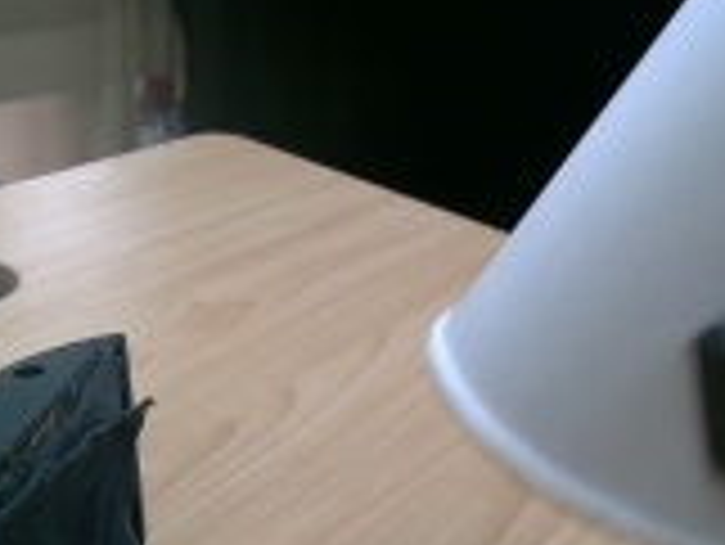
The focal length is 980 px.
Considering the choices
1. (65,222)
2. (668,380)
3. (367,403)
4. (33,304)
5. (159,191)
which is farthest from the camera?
(159,191)

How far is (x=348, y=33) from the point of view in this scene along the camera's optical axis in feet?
4.465

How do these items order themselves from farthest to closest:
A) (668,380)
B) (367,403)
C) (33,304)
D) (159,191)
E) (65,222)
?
(159,191) > (65,222) > (33,304) > (367,403) > (668,380)

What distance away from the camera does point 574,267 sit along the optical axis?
0.145 m

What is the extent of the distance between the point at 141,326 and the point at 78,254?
8.0 centimetres

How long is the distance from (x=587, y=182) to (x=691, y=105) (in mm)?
19

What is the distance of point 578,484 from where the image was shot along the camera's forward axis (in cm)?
14.4

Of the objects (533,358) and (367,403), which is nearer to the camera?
(533,358)

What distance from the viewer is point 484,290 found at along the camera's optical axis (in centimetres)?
16.0

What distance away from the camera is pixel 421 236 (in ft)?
1.810

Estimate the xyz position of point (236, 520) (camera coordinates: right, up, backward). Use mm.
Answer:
(-41, -82, -319)

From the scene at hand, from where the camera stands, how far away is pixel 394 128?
4.414 feet

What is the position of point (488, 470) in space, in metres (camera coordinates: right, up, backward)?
(0.047, -0.074, -0.356)

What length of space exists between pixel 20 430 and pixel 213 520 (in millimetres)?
248

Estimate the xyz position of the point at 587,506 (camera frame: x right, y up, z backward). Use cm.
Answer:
(3.4, -3.6, -14.4)

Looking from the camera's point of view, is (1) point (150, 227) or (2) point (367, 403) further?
(1) point (150, 227)

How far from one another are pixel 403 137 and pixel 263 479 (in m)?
1.033

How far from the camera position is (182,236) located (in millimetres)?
521

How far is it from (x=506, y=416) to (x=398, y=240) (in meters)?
0.392

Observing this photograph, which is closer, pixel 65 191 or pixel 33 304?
pixel 33 304

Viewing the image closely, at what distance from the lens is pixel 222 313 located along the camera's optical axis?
17.62 inches

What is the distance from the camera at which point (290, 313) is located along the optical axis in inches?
17.85

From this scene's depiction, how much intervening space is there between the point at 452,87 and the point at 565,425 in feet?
3.718
